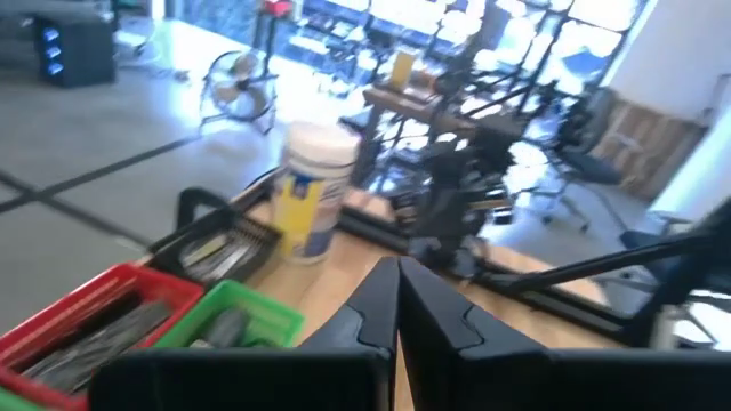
1. What's the camera depth reading for pixel 591,163?
1) 310 centimeters
2) 216 centimeters
1)
2. How long would a straight line from pixel 143,336 to pixel 480,134 be?
1) 47 centimeters
2) 30 centimeters
3) 20 centimeters
1)
3. In three-dimensional space, how far apart are pixel 577,282 and pixel 591,163?
1) 281 centimeters
2) 157 centimeters
1)
4. Give me the range from the camera to pixel 577,282.
1) 76 centimeters
2) 10 centimeters
3) 20 centimeters
4) 39 centimeters
1)
5. What's the camera's distance to pixel 17,215?
1) 86 centimeters
2) 163 centimeters
2)
6. Is the separation between pixel 480,134 and the camera under 100 centimeters?
1) No
2) Yes
2)
7. How far does pixel 143,336 lie from the point of view of this shot?
1) 39 centimeters
2) 18 centimeters
1)
8. What's the distance between pixel 17,215 and pixel 230,225?
1) 412 centimeters
2) 264 centimeters
3) 169 centimeters
3)
